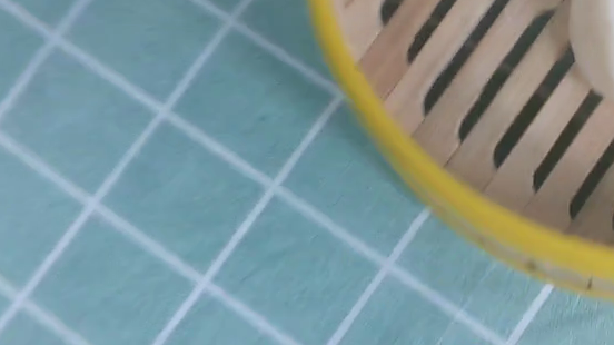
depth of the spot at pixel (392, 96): 12.6 in
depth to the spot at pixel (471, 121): 12.5 in
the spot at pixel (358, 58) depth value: 12.8 in
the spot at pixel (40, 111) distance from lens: 14.9 in
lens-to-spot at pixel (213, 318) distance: 13.8 in
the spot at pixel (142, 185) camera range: 14.4 in
